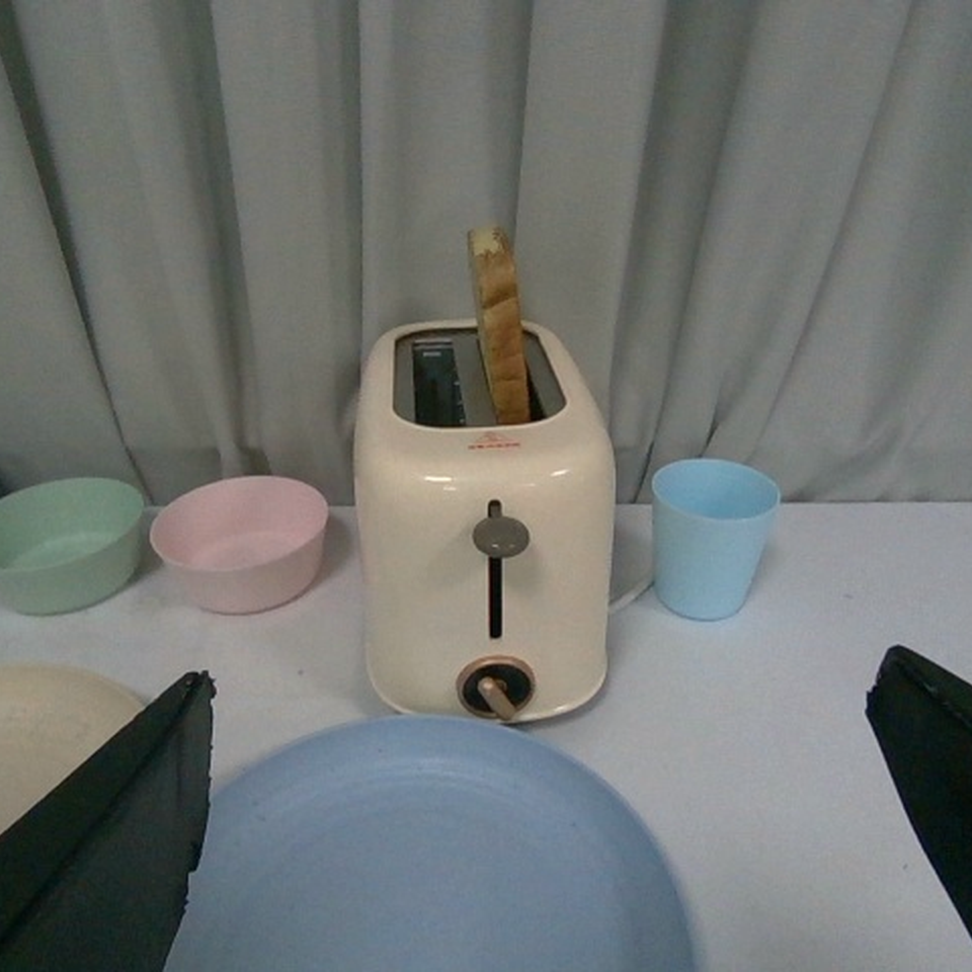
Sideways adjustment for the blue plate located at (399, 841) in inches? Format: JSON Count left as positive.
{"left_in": 1.1}
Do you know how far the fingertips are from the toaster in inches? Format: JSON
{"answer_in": 9.9}
